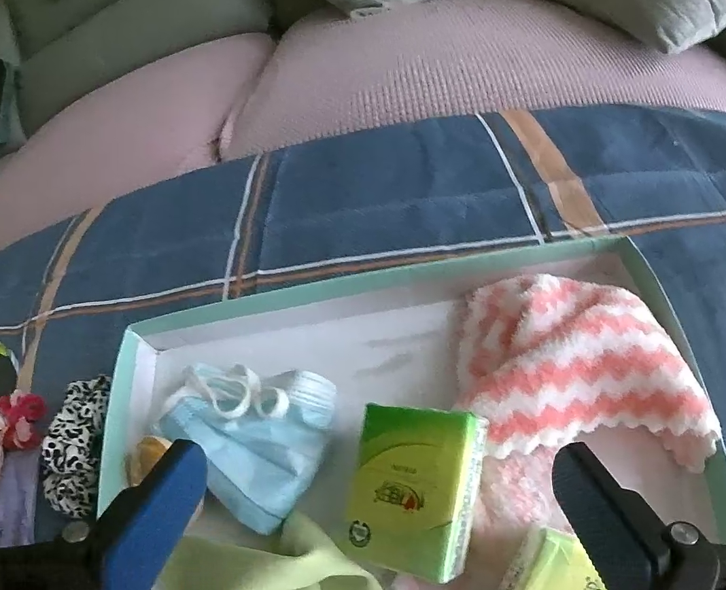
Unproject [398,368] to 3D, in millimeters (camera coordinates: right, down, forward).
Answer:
(17, 37, 205)

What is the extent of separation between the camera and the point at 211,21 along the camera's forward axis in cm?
71.6

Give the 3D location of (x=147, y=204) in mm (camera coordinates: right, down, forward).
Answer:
(-201, -87, 349)

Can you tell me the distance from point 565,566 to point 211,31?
0.992m

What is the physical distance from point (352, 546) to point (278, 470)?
4.9cm

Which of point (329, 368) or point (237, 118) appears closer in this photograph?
point (329, 368)

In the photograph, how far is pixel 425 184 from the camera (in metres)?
0.283

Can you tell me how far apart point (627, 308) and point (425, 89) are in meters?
0.315

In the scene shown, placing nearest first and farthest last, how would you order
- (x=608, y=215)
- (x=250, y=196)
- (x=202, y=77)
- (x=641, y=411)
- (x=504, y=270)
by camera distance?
(x=641, y=411) < (x=504, y=270) < (x=608, y=215) < (x=250, y=196) < (x=202, y=77)

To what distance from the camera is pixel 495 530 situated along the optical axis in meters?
0.139

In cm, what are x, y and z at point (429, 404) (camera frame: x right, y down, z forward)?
(3.2, 5.2, 19.1)

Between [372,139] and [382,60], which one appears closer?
[372,139]

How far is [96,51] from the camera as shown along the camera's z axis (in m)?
0.715

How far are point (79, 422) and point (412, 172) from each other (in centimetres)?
28.0

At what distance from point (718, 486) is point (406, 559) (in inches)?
5.48

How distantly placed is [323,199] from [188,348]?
13.8 centimetres

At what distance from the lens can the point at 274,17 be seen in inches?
29.52

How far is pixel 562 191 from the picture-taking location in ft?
0.834

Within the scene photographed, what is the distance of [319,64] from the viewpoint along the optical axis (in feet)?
1.508

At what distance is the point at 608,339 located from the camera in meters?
0.144

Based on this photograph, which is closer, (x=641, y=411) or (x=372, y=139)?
(x=641, y=411)

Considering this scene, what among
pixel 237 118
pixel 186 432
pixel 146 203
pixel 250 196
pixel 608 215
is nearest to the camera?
pixel 186 432

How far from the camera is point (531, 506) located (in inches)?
5.52
